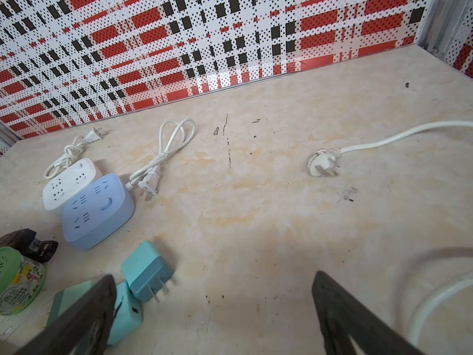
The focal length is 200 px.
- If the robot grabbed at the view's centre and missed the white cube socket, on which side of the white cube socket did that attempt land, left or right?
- Right.
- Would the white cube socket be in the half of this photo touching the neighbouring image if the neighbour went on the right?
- No.
